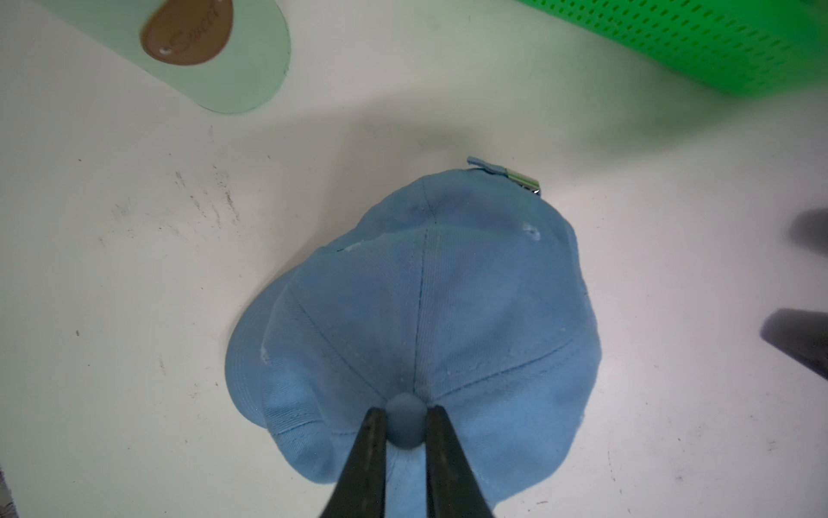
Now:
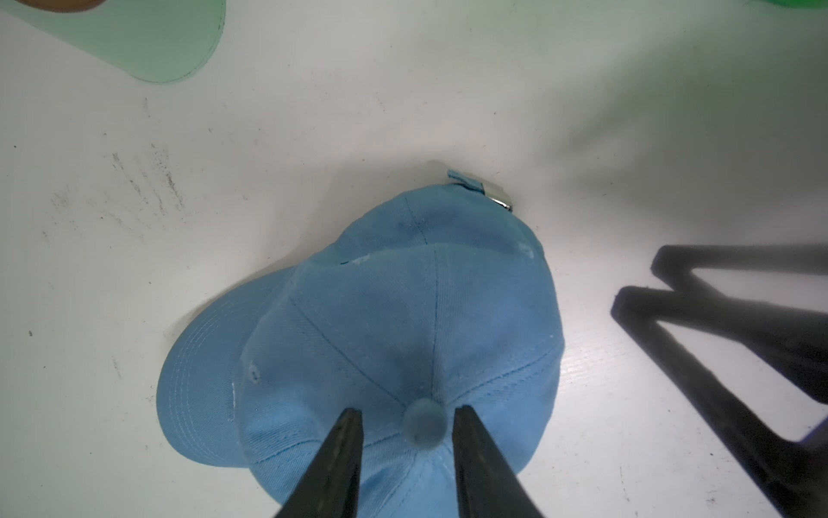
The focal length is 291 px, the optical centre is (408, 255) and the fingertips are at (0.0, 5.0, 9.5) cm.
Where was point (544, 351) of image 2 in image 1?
[555, 346]
